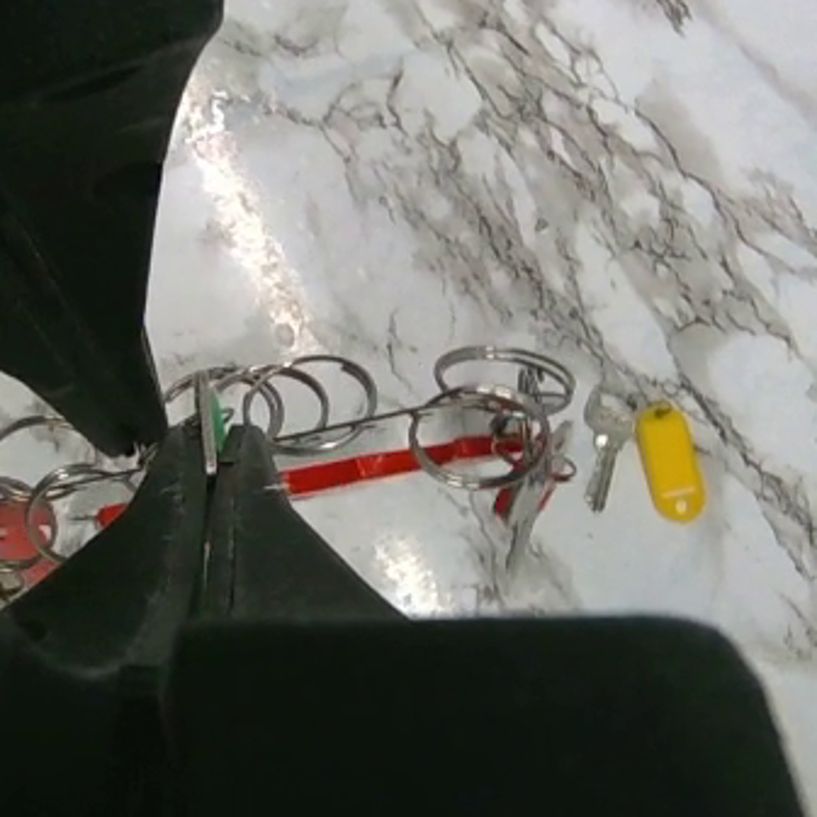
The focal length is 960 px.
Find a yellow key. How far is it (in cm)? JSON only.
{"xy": [669, 460], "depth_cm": 39.4}
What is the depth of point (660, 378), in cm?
40.7
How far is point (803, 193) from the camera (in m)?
0.43
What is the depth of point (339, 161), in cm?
42.2
